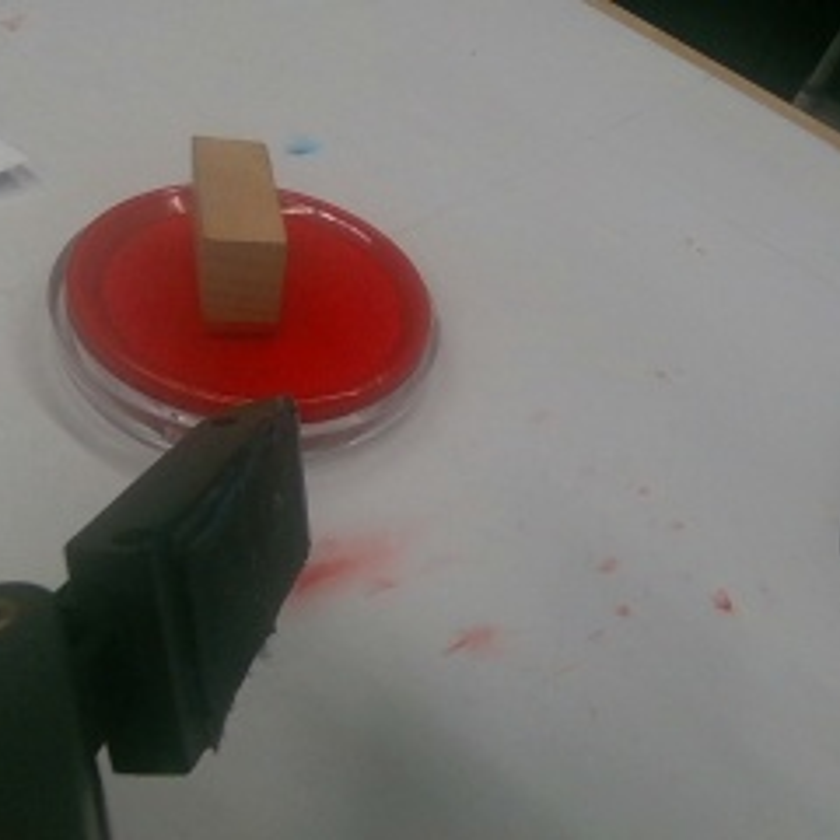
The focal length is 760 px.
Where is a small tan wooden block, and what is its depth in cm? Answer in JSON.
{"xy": [236, 201], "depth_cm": 14.5}
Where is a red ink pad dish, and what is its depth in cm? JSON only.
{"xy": [166, 372], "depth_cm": 14.0}
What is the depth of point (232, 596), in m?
0.076
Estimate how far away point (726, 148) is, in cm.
34.7
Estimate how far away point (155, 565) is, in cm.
6.4
